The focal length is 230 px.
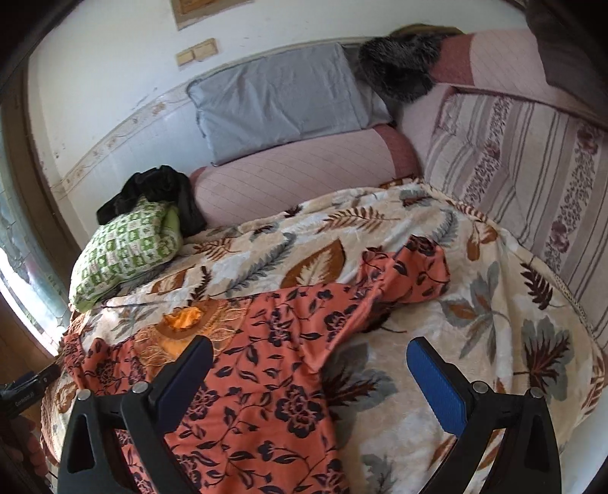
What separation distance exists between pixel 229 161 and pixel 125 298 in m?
0.56

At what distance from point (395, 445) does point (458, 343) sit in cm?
16.0

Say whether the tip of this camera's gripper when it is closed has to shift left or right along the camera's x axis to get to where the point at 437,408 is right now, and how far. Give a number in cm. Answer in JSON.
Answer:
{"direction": "right", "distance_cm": 5.3}

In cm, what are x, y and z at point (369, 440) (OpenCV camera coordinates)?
(6.9, 19.6, 20.6)

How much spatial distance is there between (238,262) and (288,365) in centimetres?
31.3

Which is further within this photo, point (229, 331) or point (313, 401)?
point (229, 331)

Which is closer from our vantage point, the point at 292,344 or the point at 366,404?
the point at 366,404

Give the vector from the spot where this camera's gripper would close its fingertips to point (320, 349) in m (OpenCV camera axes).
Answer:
(0.016, 0.075, 0.178)

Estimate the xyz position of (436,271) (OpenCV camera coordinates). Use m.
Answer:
(0.181, 0.005, 0.296)

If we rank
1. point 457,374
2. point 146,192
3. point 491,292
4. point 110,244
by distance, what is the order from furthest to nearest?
point 146,192, point 110,244, point 491,292, point 457,374

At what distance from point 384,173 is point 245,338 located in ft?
1.93

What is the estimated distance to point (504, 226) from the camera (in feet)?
1.23

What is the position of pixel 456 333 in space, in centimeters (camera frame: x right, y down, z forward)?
(21.0, 9.3, 27.3)

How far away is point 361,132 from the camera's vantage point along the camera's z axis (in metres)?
0.66

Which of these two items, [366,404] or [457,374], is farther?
[366,404]

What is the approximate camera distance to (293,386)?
279 millimetres

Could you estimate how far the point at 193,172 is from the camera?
79.5cm

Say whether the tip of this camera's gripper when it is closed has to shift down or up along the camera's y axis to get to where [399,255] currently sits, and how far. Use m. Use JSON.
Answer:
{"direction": "up", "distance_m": 0.052}

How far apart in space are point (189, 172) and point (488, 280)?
1.05m

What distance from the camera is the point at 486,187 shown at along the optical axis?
410 millimetres

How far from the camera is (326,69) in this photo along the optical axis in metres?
0.58

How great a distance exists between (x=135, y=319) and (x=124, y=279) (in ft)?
0.61

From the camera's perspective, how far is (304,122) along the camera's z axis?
2.160ft

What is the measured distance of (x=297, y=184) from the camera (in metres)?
0.65

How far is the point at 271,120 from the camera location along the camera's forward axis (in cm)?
64.7

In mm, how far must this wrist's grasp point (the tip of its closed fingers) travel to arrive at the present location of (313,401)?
169

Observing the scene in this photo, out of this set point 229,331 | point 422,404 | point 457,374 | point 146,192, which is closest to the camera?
point 457,374
